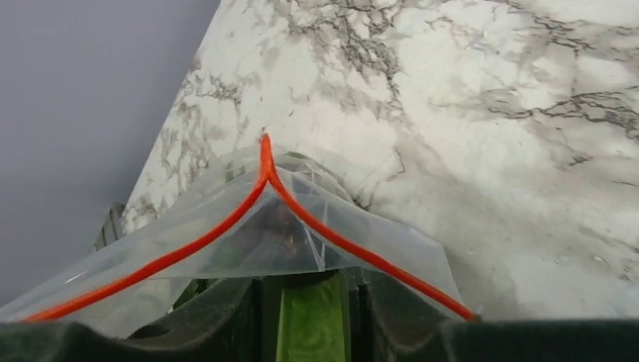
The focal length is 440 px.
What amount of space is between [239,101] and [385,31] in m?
0.174

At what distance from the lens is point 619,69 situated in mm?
155

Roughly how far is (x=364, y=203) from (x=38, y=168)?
1.602 ft

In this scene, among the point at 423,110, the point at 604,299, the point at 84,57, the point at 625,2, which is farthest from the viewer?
the point at 84,57

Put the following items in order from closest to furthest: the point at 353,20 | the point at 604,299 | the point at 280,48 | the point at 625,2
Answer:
the point at 604,299 < the point at 625,2 < the point at 353,20 < the point at 280,48

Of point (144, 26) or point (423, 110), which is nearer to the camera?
point (423, 110)

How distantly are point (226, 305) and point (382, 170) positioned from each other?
0.523 ft

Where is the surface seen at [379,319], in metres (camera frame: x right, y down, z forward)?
(0.011, 0.025, 0.077)

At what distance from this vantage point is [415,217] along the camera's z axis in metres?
0.207

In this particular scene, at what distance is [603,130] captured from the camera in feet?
0.503

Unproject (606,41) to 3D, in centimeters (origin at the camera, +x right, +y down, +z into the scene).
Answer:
(10.9, -5.3, 16.2)

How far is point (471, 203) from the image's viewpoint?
0.609 feet

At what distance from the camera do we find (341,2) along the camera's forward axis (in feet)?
1.040

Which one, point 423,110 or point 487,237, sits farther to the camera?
point 423,110

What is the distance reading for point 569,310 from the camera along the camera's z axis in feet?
0.472

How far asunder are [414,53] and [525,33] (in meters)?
0.064

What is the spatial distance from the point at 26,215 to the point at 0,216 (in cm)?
2.7

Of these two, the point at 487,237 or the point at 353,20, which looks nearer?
the point at 487,237

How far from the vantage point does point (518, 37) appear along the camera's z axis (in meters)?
0.193

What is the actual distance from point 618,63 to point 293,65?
0.234 meters

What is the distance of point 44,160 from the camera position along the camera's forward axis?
54.9cm

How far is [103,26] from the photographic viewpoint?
52.0 centimetres

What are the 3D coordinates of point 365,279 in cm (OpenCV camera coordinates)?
(1.1, 2.3, 10.2)
